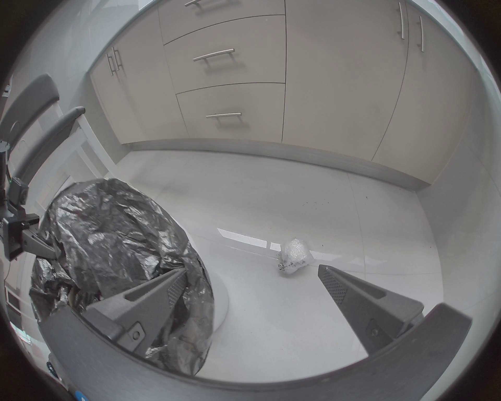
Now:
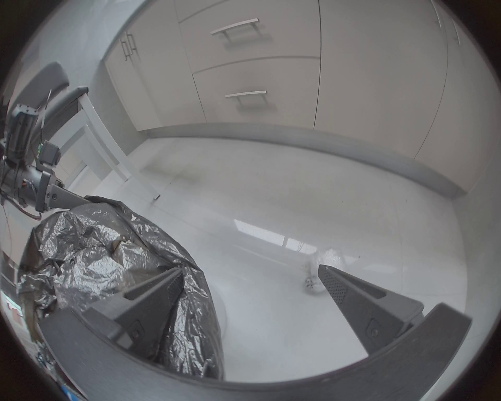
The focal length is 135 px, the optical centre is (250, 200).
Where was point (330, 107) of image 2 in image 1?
[295, 124]
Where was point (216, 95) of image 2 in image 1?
[198, 114]
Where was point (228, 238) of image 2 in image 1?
[214, 238]
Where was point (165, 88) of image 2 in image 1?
[150, 105]
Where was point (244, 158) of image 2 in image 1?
[223, 170]
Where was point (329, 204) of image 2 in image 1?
[296, 204]
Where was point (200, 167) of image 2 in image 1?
[185, 179]
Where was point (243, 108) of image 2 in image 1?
[222, 126]
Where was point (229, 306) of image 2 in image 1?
[219, 293]
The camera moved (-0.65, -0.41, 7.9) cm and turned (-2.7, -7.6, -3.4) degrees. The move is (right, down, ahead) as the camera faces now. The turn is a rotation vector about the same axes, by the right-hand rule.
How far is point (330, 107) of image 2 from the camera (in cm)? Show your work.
In image 1: (295, 124)
Lens distortion: too large to triangulate
Estimated depth ≈ 31.2 cm
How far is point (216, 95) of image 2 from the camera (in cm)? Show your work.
In image 1: (198, 114)
Lens distortion: too large to triangulate
Estimated depth ≈ 42.3 cm
